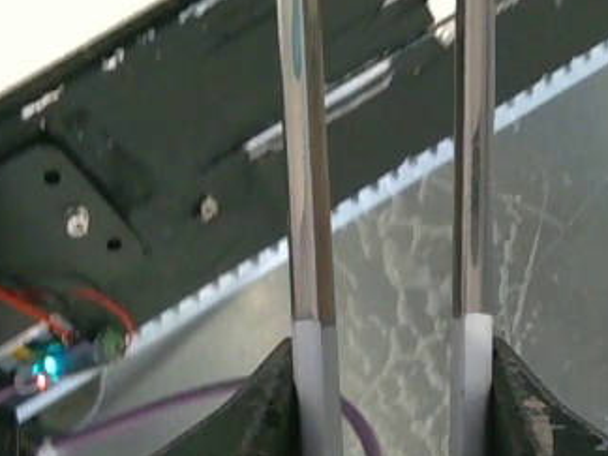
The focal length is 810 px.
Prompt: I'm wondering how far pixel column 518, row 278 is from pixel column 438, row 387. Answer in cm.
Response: ~8.4 centimeters

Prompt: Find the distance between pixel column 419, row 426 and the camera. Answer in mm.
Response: ~495 millimeters

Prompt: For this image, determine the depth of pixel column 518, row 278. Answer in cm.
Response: ~44.9 centimeters

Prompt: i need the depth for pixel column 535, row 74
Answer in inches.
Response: ~14.7 inches

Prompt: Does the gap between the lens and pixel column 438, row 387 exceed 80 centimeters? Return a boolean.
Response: false

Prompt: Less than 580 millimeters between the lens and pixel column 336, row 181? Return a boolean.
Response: true

